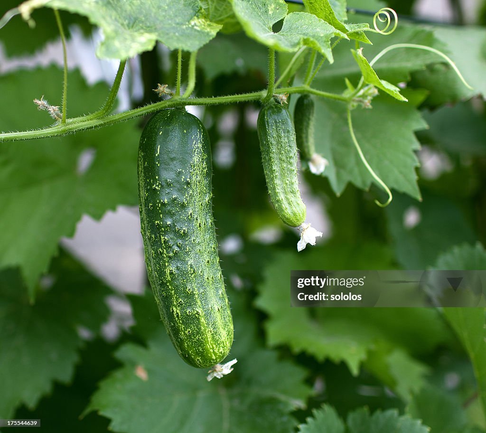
At its longest, the cucumber near (182, 237) measures roughly 116 mm.
